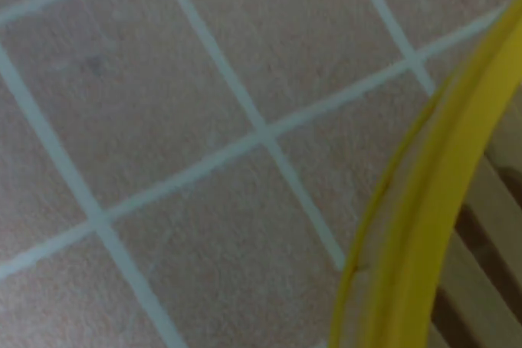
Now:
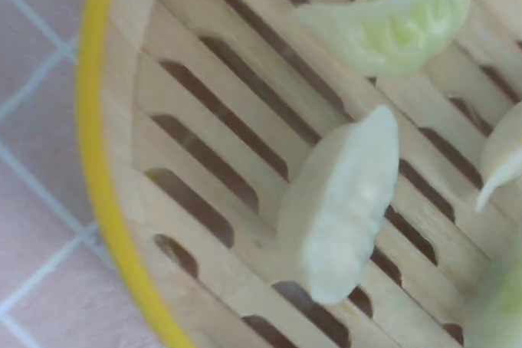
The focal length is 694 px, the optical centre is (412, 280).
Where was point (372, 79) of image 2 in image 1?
out of view
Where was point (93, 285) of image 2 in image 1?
out of view
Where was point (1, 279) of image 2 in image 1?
out of view
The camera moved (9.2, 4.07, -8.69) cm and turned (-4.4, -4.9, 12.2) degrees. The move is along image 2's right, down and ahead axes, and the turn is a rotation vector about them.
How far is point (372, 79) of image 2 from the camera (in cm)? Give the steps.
In image 1: out of view, so can't triangulate
Depth by eye ≈ 23.0 cm
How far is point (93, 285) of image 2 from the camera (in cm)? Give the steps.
In image 1: out of view, so can't triangulate
Depth by eye ≈ 24.9 cm
